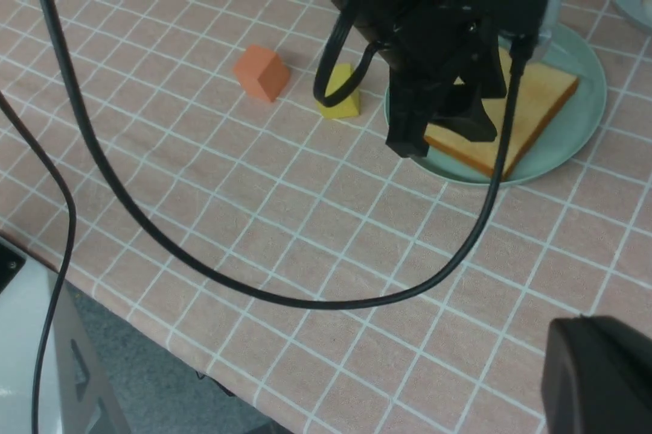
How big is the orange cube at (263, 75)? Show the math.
Actual size ≈ 5.0 cm
Endpoints: (239, 58), (283, 88)
Size in the image = sqrt((283 - 239)^2 + (88 - 58)^2) = 53 px
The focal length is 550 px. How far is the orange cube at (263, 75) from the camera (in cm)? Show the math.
Distance from the camera = focal length * actual size / size in the image = 550 * 5.0 / 53 = 51.9 cm
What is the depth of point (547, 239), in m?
0.43
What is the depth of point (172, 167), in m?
0.54
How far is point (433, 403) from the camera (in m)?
0.39
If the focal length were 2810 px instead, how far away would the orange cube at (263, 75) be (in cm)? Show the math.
Distance from the camera = focal length * actual size / size in the image = 2810 * 5.0 / 53 = 265.1 cm
